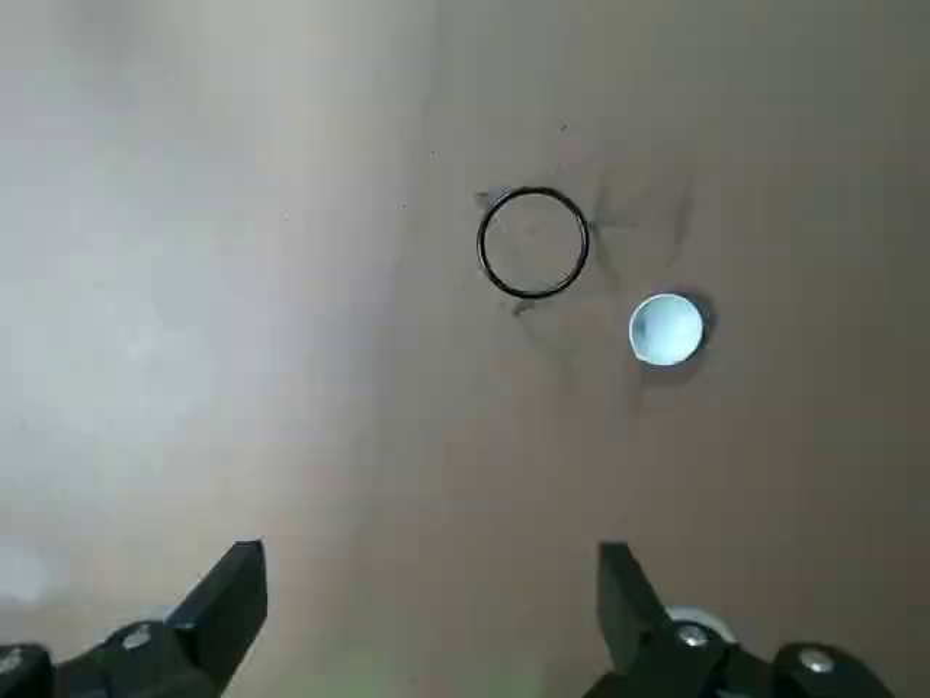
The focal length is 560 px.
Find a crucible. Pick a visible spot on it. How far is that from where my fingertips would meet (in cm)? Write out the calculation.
Where the fingertips would meet: pixel (436, 548), depth ≈ 15.6 cm
Crucible: pixel (666, 326), depth ≈ 53.0 cm
Ahead = object depth − fingertip depth = 53.0 − 15.6 = 37.4 cm
Right of the fingertips ≈ 19.7 cm
Down from the fingertips ≈ -7.8 cm
Distance = √(ahead² + right² + down²) = √(37.4² + 19.7² + (-7.8)²) = 43.0 cm
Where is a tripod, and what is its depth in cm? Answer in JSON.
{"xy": [534, 245], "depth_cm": 53.2}
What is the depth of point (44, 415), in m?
0.59
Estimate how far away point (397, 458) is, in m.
0.58
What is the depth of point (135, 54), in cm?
52.1
